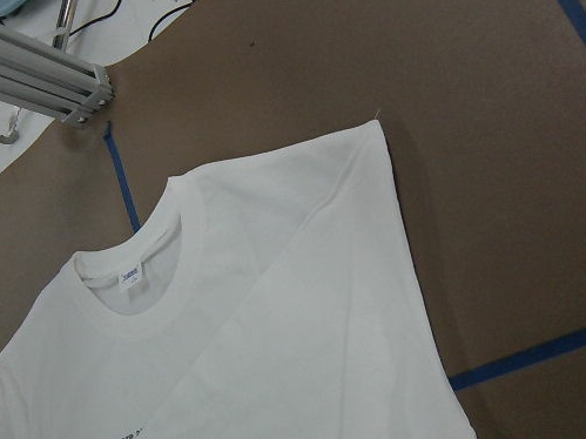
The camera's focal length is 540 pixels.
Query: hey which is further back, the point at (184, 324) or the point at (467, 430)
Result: the point at (184, 324)
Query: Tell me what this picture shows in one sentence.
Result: A T-shirt lies on a brown surface marked with strips of tape, with a grey slatted object near the top left corner.
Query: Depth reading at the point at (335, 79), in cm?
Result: approx. 44.0 centimetres
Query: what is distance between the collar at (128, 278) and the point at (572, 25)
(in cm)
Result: approx. 41.6 centimetres
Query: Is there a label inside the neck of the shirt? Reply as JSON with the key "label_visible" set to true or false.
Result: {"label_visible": true}
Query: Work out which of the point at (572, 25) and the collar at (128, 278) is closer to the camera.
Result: the point at (572, 25)
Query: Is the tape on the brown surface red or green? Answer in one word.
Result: Blue
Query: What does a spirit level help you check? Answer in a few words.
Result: Whether a surface is level or plumb
